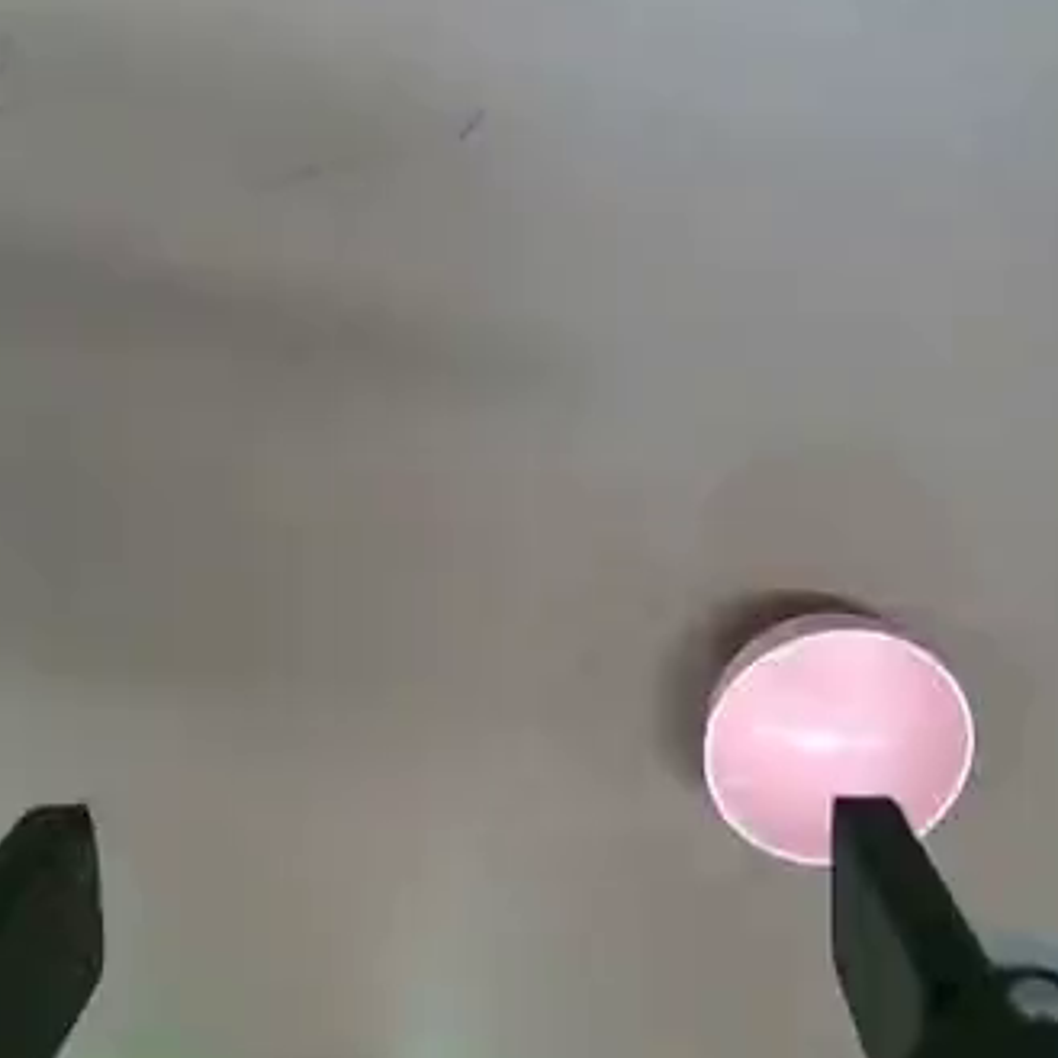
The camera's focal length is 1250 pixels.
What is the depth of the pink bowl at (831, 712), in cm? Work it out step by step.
True span ≈ 11.9 cm
Edge pixels: (705, 739), (972, 739)
Span in the image = 972 − 705 = 267 px
Depth = focal length × true span ÷ span in the image = 1250 × 11.9 ÷ 267 = 55.7 cm
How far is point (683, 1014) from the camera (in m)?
0.655
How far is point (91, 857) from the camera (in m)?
0.142
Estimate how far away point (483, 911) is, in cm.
63.7
